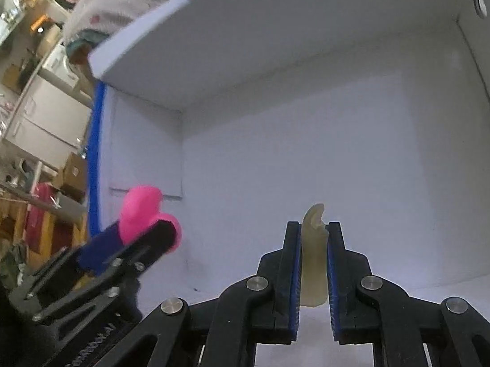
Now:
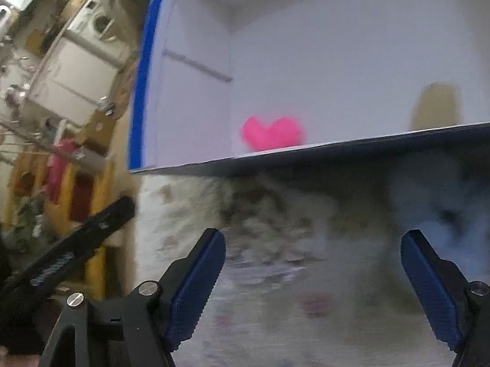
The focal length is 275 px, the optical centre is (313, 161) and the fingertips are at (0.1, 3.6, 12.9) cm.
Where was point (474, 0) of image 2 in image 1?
[431, 118]
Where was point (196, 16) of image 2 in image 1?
[140, 134]
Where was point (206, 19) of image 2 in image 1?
[151, 135]
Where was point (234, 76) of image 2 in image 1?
[184, 194]
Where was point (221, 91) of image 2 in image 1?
[172, 210]
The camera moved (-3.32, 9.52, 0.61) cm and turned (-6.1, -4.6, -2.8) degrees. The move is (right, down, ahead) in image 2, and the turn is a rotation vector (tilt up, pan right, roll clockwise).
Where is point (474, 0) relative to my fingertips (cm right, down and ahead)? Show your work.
Match in image 1: (431, 118)
Lens distortion: too large to triangulate
Depth ≈ 18.1 cm
Right of the camera ≈ 14.2 cm
Down from the camera ≈ -14.2 cm
Offset = (right, down, depth) − fingertips = (14.2, -14.2, 18.1) − (0.1, 3.6, 12.9) = (14.1, -17.8, 5.2) cm
Between the fingers? no
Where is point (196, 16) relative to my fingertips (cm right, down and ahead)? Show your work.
Match in image 1: (140, 134)
Lens distortion: too large to triangulate
Depth ≈ 25.1 cm
Right of the camera ≈ -12.8 cm
Down from the camera ≈ -15.9 cm
Offset = (right, down, depth) − fingertips = (-12.8, -15.9, 25.1) − (0.1, 3.6, 12.9) = (-12.9, -19.5, 12.2) cm
Between the fingers? no
